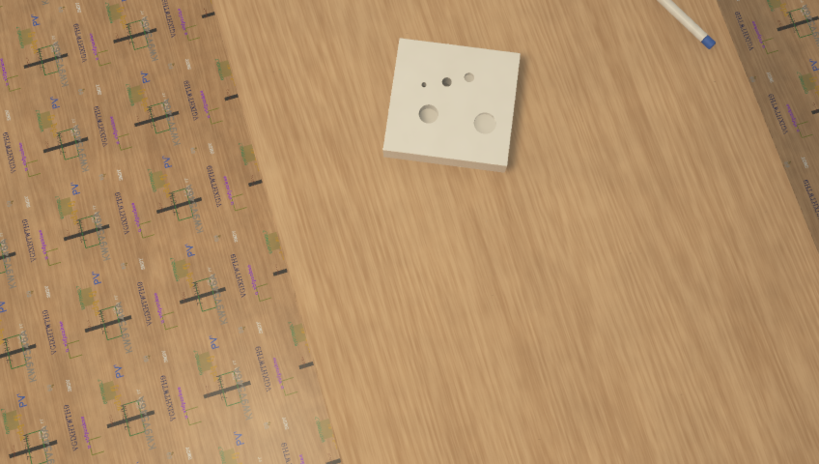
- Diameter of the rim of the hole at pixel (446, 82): 1.1 cm
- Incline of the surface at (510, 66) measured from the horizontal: 0 degrees
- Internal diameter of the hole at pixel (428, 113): 2.2 cm
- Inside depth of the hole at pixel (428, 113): 1.3 cm
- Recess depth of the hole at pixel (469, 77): 0.6 cm
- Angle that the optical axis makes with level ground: 78 degrees
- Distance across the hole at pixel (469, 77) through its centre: 1.1 cm
